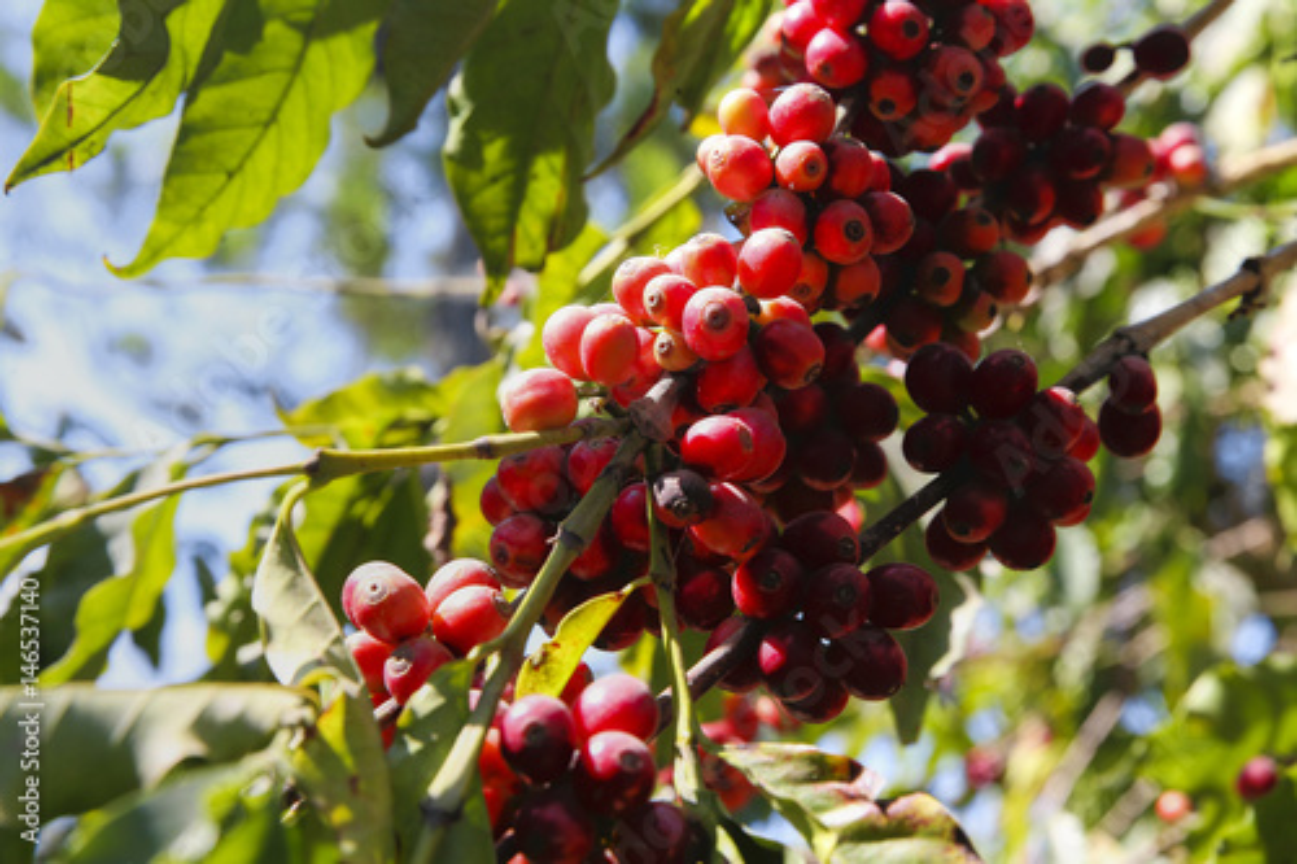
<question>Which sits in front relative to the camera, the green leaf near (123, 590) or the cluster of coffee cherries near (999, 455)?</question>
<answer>the cluster of coffee cherries</answer>
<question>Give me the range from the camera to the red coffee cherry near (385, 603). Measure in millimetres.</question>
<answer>roughly 294 millimetres</answer>
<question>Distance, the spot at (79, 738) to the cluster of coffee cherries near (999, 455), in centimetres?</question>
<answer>roughly 16.0 centimetres</answer>
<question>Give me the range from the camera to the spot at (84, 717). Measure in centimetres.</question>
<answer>roughly 26.0 centimetres</answer>
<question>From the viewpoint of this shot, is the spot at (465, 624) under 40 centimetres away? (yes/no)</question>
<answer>yes</answer>
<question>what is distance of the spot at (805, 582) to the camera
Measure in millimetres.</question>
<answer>roughly 302 millimetres</answer>
